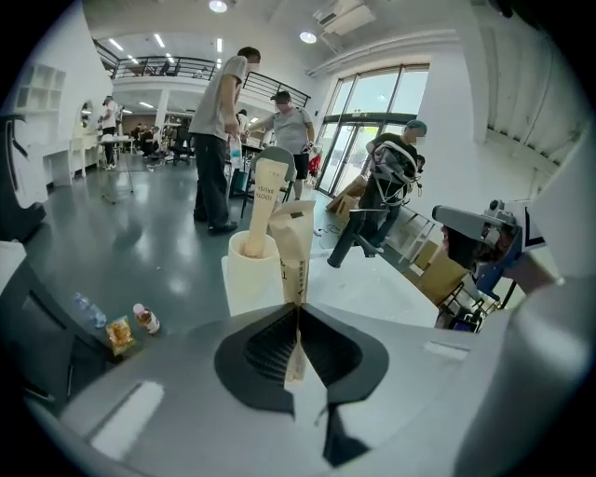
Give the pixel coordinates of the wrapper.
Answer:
(296, 252)

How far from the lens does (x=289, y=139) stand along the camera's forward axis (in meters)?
1.652

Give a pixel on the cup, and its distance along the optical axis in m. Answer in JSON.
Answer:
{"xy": [251, 278], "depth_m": 0.218}

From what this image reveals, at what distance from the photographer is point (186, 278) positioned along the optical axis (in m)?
0.700

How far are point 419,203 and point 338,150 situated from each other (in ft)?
10.058

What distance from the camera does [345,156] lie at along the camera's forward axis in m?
3.771

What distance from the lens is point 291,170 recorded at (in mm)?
1296

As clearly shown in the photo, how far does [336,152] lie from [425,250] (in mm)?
3764

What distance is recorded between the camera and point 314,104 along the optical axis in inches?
171.41

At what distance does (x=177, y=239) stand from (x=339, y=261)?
1170 millimetres

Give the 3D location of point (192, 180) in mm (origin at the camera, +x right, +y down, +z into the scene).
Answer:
(-1886, -987, 2102)

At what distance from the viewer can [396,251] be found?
7.387 ft

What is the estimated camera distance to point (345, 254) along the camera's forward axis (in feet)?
1.306

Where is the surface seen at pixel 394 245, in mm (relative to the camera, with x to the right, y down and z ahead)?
(1763, 191, 2256)

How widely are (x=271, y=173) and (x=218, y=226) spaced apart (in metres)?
1.084

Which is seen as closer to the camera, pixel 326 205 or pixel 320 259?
pixel 320 259

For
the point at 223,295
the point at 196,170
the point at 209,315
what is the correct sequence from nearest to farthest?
the point at 209,315, the point at 223,295, the point at 196,170

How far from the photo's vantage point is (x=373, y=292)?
0.393 meters
